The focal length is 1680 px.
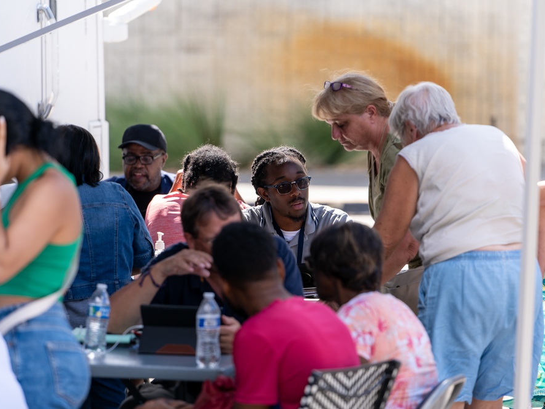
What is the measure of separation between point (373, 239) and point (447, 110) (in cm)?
140

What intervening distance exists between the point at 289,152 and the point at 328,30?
2608 cm

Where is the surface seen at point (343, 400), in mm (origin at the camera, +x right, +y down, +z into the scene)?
(193, 538, 4601)

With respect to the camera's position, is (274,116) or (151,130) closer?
(151,130)

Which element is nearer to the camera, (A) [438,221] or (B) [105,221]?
(A) [438,221]

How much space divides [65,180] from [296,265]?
1833 millimetres

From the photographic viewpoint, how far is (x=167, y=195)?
9.26m

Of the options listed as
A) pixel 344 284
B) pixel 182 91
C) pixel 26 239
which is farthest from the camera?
pixel 182 91

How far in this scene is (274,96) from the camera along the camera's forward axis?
113 feet

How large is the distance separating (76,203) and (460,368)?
2.18 m

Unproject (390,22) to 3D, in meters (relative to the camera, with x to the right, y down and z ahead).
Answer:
(2.47, -3.79, 34.93)

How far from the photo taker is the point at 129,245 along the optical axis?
25.0 feet

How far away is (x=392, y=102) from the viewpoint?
810cm

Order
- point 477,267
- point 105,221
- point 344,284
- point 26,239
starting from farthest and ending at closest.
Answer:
1. point 105,221
2. point 477,267
3. point 344,284
4. point 26,239

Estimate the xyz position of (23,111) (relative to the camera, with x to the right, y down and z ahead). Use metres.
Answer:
(-0.67, -0.25, 4.50)

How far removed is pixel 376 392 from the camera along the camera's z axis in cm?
481

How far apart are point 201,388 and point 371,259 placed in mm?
1144

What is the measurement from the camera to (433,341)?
20.5 feet

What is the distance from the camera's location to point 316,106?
8.08 metres

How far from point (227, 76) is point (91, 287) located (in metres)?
27.1

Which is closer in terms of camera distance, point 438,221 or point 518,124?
point 438,221

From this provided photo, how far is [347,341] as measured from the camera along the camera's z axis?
473 centimetres

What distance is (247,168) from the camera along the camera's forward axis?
3453 cm
